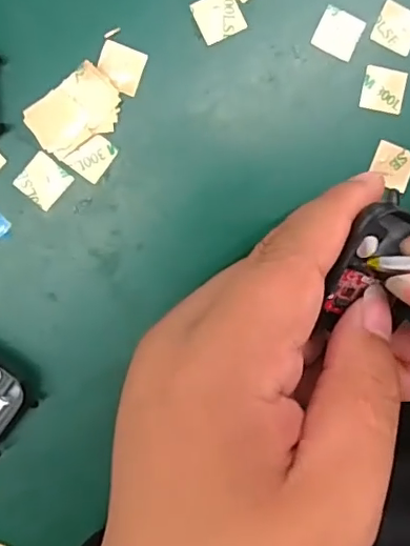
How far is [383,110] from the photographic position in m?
0.205

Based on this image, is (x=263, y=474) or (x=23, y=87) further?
(x=23, y=87)

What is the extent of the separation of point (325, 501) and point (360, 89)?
0.448ft

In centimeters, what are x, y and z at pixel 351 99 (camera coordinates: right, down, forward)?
(5.3, -6.2, 20.5)

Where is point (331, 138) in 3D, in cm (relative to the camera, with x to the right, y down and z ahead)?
(4.6, -4.9, 20.7)

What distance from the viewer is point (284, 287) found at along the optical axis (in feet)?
0.492

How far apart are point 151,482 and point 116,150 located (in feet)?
0.360

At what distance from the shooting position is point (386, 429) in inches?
6.19

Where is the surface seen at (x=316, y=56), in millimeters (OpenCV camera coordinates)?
(40, -77, 202)

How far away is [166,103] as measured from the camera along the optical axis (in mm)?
204

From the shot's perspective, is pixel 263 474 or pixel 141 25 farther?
pixel 141 25

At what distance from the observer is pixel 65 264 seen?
212mm

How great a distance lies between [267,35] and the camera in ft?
0.658

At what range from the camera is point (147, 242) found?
21.0 cm

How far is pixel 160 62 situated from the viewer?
0.202 metres

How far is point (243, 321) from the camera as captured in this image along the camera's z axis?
0.485 ft

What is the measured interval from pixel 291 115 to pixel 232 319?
0.092 metres

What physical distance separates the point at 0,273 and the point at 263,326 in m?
0.110

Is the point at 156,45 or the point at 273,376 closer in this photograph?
the point at 273,376

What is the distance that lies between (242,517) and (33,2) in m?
0.173

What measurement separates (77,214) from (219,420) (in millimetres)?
99
